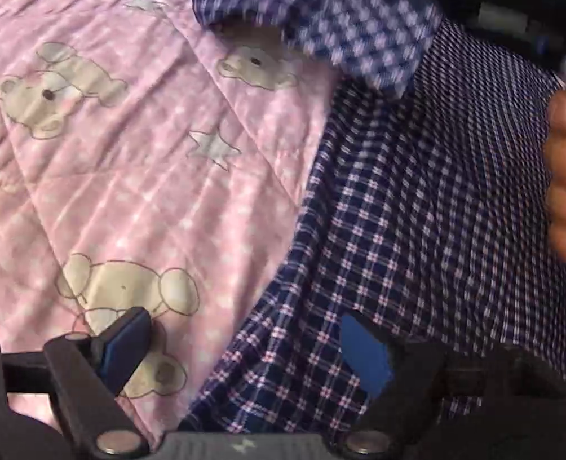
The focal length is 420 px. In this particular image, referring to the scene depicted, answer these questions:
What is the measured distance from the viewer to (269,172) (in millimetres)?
229

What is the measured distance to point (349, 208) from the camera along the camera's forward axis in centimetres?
22.8

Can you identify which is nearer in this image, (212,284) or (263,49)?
(212,284)

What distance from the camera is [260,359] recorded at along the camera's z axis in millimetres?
175

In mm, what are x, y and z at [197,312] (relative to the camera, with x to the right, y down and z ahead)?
(-37, 36, 178)

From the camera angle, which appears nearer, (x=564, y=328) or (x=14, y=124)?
(x=14, y=124)

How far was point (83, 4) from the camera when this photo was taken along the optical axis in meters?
0.228

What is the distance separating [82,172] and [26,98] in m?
0.057

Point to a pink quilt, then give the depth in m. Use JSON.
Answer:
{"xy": [16, 119], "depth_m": 0.176}

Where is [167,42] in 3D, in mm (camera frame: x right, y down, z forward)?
(-70, -118, 238)

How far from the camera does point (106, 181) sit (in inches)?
7.34

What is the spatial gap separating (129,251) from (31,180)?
5.9cm

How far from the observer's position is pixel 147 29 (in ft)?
0.780

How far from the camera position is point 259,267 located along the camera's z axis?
0.201 metres

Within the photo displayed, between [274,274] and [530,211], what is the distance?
0.256 m

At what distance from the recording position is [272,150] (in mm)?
235

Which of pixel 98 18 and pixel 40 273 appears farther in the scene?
pixel 98 18

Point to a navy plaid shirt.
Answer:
(439,232)
